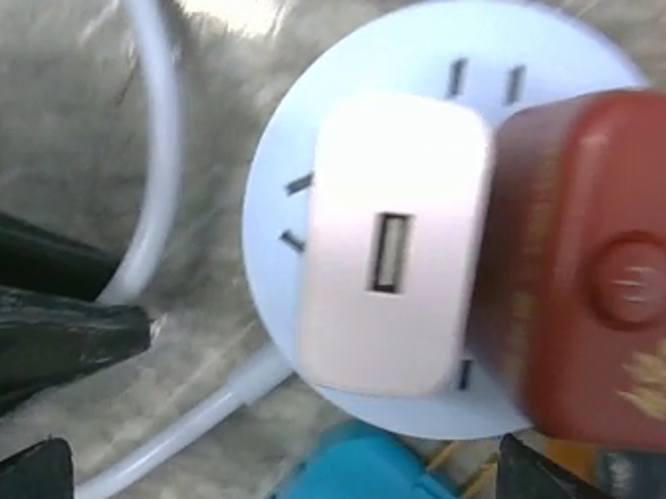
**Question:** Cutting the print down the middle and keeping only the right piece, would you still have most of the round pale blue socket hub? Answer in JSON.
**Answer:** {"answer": "yes"}

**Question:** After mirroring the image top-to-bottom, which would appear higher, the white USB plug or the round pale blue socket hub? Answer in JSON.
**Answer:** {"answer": "the white USB plug"}

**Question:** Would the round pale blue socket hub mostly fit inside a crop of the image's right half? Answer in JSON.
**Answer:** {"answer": "yes"}

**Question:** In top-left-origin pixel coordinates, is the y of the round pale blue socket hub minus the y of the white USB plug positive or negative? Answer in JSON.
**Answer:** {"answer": "negative"}

